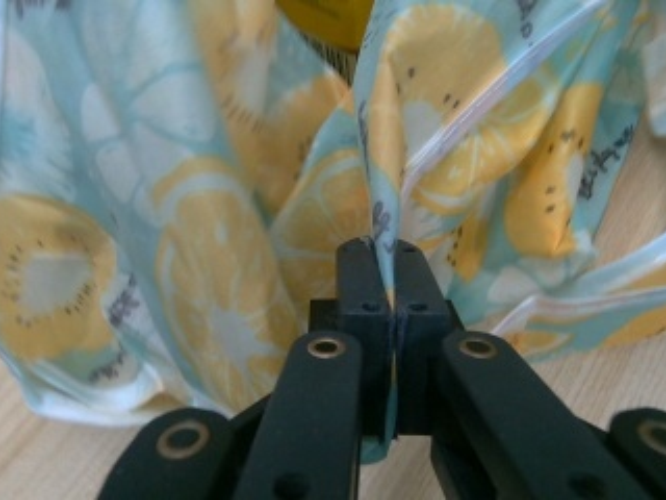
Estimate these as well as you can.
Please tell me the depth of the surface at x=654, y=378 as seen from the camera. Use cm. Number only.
12.8
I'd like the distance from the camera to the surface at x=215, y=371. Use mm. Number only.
113
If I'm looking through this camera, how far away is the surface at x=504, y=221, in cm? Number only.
14.3
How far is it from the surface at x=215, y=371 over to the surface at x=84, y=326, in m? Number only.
0.045
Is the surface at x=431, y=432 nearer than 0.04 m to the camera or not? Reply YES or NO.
NO.
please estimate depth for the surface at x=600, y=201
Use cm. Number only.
15.3
